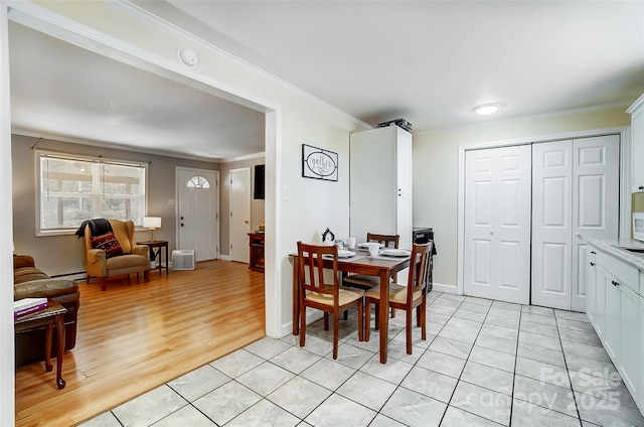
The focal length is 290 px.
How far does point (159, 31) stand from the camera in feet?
6.05

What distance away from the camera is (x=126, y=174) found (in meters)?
5.57

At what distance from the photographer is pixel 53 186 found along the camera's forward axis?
4754mm

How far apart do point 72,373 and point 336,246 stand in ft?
7.05

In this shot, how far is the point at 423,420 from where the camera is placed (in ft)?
5.36

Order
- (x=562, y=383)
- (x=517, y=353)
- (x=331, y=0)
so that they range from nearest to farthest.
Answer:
1. (x=331, y=0)
2. (x=562, y=383)
3. (x=517, y=353)

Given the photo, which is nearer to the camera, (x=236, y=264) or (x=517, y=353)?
(x=517, y=353)

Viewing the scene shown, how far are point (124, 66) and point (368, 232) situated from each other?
114 inches

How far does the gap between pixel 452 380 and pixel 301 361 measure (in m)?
1.09

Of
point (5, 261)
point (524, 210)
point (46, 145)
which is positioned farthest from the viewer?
point (46, 145)

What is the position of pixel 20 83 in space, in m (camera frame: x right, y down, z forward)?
(-2.80, -1.21, 2.73)

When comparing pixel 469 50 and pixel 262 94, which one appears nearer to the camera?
pixel 469 50

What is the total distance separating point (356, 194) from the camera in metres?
3.69

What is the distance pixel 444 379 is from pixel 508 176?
281 centimetres

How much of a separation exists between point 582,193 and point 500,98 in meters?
1.50

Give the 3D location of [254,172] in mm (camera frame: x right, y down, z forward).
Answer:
(-1476, -886, 6379)

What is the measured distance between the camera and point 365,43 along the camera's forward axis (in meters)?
2.08

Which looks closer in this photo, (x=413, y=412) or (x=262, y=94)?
(x=413, y=412)

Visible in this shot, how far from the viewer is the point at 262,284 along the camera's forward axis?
15.5 feet

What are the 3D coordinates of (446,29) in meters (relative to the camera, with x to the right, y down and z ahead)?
(0.81, -1.20, 1.91)

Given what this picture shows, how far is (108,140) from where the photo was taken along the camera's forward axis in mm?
5012

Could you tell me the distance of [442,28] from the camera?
6.23 ft

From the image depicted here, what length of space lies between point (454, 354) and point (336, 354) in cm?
96
